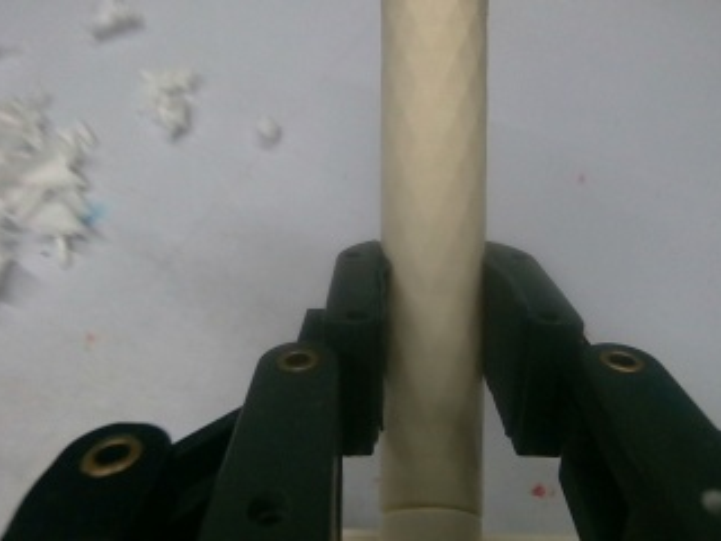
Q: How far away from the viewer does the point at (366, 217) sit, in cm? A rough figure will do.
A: 20 cm
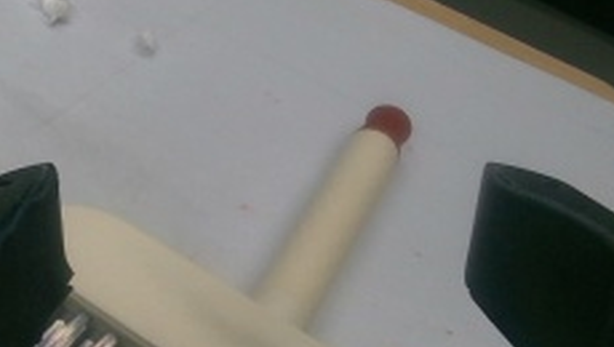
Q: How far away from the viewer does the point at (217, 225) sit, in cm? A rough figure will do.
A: 21 cm
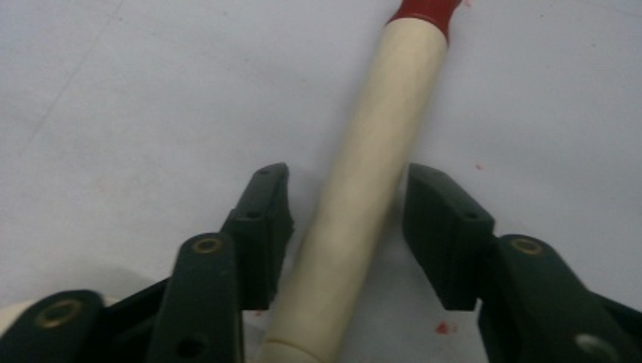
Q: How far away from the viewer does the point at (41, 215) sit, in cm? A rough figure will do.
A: 11 cm
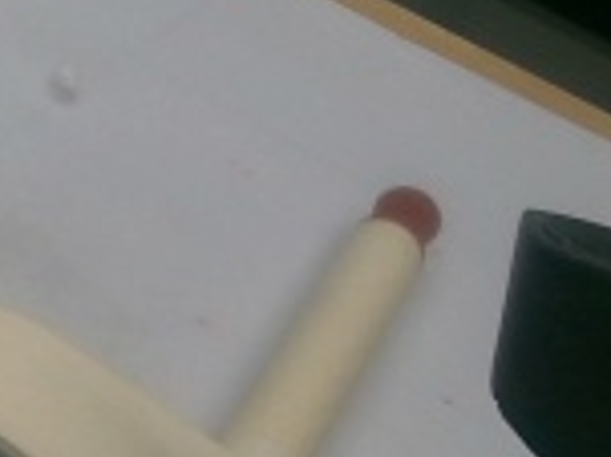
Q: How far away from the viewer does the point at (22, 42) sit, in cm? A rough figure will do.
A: 31 cm
